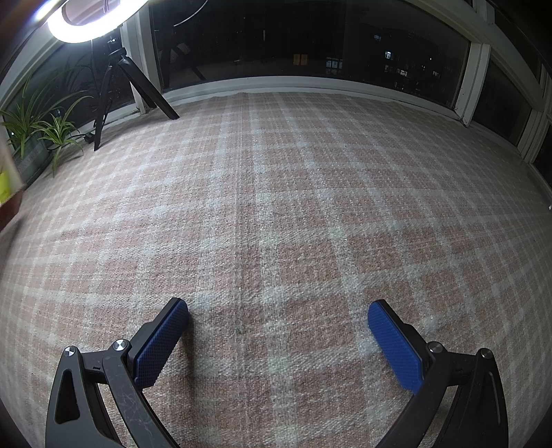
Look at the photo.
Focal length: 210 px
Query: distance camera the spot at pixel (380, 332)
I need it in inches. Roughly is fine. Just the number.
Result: 4
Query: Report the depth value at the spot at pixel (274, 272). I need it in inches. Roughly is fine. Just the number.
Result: 5
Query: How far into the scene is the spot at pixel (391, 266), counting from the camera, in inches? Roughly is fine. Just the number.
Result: 5
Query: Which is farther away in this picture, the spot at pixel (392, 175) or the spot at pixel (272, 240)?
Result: spot at pixel (392, 175)
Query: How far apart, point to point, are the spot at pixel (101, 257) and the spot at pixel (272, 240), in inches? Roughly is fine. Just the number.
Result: 6
